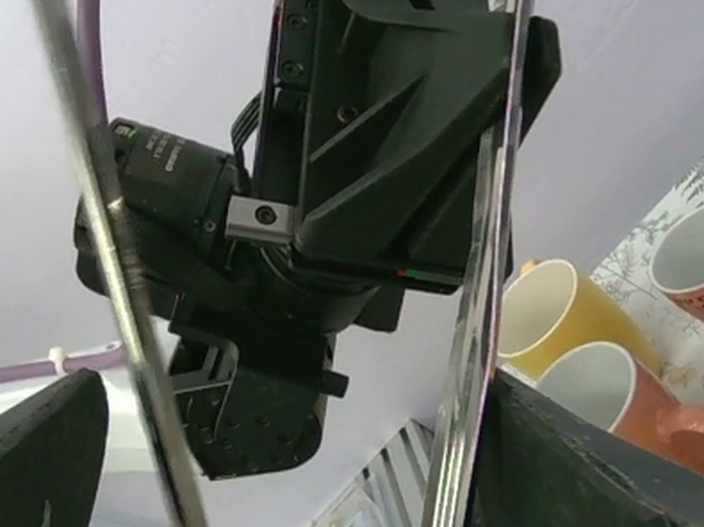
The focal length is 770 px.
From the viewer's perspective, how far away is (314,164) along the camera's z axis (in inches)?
7.89

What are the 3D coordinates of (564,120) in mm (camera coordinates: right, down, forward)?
(186, -127, 706)

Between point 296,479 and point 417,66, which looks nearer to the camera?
point 417,66

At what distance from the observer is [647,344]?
548 mm

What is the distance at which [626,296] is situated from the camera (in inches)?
25.16

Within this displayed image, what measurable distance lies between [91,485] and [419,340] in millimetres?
637

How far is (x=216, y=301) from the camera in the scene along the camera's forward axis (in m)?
0.295

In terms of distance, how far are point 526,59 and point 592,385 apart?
0.353 metres

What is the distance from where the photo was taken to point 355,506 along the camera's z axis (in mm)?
770

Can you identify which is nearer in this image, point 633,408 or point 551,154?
point 633,408

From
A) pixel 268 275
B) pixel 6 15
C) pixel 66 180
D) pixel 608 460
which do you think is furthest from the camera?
pixel 66 180

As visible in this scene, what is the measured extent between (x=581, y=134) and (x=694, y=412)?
1.195ft

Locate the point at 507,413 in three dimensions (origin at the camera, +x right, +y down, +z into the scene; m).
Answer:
(0.024, 0.024, 0.124)

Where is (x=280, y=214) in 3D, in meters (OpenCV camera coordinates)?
(-0.020, -0.013, 0.210)

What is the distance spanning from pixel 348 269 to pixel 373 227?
0.026 m

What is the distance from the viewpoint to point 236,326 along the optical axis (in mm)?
302

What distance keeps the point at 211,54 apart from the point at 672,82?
15.95 inches

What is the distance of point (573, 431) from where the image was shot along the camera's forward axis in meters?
0.107

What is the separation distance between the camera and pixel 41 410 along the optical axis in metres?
0.114

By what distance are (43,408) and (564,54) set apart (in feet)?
2.127

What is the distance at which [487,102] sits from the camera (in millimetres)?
144

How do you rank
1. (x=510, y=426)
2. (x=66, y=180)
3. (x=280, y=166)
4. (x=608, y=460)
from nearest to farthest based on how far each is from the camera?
(x=608, y=460) < (x=510, y=426) < (x=280, y=166) < (x=66, y=180)

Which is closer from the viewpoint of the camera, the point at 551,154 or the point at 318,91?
the point at 318,91
